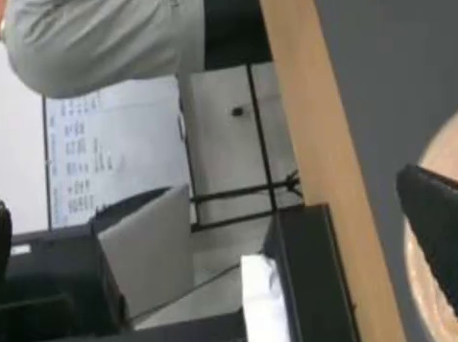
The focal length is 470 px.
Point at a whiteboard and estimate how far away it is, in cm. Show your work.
Location: (115, 139)
Endpoints: (47, 161), (184, 142)
Apparent size = √((184 − 47)² + (161 − 142)²) = 138 px
Physical size ≈ 94.0 cm
Depth = focal length × physical size ÷ apparent size = 470 × 94.0 ÷ 138 = 320.1 cm
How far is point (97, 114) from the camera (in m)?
3.247
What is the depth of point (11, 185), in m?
3.227
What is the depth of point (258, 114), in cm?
356.6
